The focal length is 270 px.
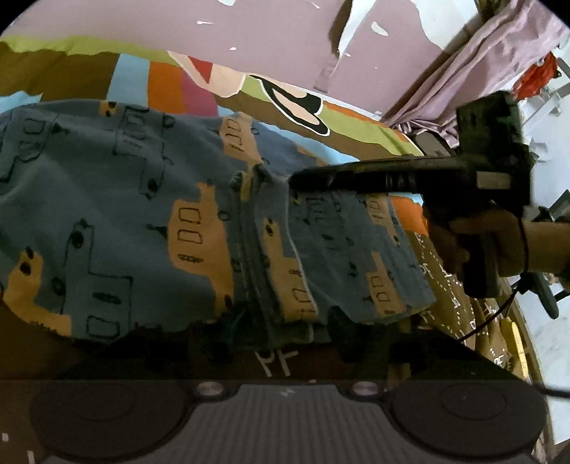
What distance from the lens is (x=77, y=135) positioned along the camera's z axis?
0.12 m

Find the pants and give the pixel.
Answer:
(142, 213)

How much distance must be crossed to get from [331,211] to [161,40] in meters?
0.34

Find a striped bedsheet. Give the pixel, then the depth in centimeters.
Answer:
(164,85), 21.5 centimeters

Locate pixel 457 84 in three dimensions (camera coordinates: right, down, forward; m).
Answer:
(0.489, -0.462, 0.532)

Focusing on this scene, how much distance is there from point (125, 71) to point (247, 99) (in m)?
0.16

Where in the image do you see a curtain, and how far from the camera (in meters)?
(473, 71), 0.479 meters

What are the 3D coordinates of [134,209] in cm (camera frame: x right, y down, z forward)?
(-9.2, -2.2, 13.8)

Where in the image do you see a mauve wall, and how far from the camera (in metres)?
(267, 32), 0.331 metres

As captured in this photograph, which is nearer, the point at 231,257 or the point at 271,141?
the point at 231,257

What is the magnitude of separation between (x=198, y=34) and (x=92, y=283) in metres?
0.38

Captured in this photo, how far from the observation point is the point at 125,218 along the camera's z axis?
0.431 ft

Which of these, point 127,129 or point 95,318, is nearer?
point 95,318

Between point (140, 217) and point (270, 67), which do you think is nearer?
point (140, 217)

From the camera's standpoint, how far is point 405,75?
0.56m

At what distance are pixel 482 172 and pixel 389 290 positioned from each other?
0.13 m

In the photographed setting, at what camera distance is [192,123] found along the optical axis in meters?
0.19

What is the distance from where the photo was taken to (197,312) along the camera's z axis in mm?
131

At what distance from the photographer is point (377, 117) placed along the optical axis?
690mm

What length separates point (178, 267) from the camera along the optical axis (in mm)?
137

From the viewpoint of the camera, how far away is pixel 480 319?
0.33 meters
